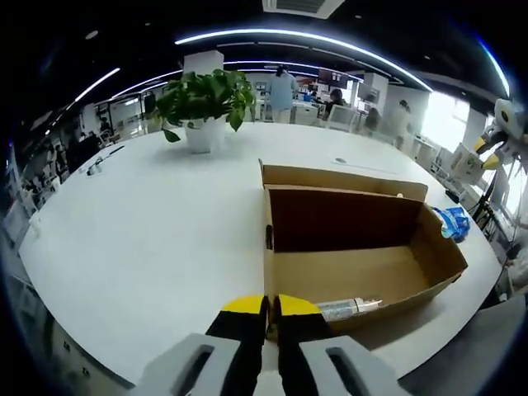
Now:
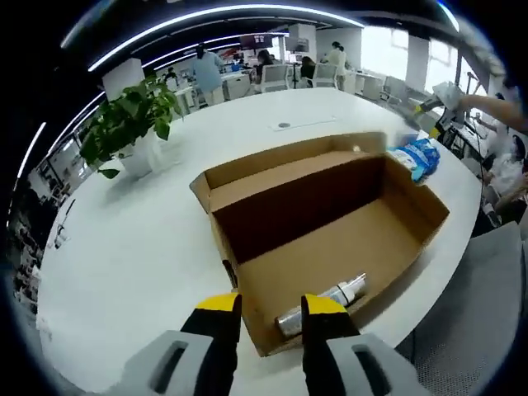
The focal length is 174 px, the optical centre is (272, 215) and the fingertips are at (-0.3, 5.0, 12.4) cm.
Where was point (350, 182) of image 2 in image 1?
[387, 217]
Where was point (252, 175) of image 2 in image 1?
[303, 186]
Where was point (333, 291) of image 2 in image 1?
[349, 302]
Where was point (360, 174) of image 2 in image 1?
[399, 212]
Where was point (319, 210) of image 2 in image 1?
[354, 233]
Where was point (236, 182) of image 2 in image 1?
[289, 185]
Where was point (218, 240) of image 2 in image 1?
[269, 210]
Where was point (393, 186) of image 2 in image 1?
[422, 234]
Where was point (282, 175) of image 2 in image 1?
[334, 189]
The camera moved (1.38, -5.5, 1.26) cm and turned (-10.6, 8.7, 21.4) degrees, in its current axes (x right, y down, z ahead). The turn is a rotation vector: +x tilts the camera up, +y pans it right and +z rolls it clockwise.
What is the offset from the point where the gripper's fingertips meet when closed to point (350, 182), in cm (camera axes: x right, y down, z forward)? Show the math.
In image 1: (387, 217)
Lens distortion: too large to triangulate
Depth ≈ 24.9 cm
Right of the camera ≈ 12.2 cm
Down from the camera ≈ -5.1 cm
From the fingertips = (right, down, depth) - fingertips = (12.2, -5.1, 24.9) - (-0.3, 5.0, 12.4) = (12.5, -10.1, 12.5) cm
Between the fingers? no
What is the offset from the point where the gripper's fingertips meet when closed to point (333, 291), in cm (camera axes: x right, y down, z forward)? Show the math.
In image 1: (349, 302)
Lens distortion: significant, but it mostly cancels in the depth
With the camera's turn undone = (349, 302) rotated by (10.6, -8.7, -21.4) degrees = (334, 237)
Parallax in y = 237 - 291 = -54 px
Pixels from centre = 237 - 215 = 22 px
Depth = (focal length * move down - pixels from centre * move ahead) / parallax = (174 * (-5.5) - 22 * 1.26) / (-54) = (-957 - 27.72) / (-54) = -984.72 / (-54) = 18.2 cm
Right of the camera ≈ 7.3 cm
Down from the camera ≈ 8.9 cm
From the fingertips = (right, down, depth) - fingertips = (7.3, 8.9, 18.2) - (-0.3, 5.0, 12.4) = (7.6, 3.9, 5.8) cm
Between the fingers? no
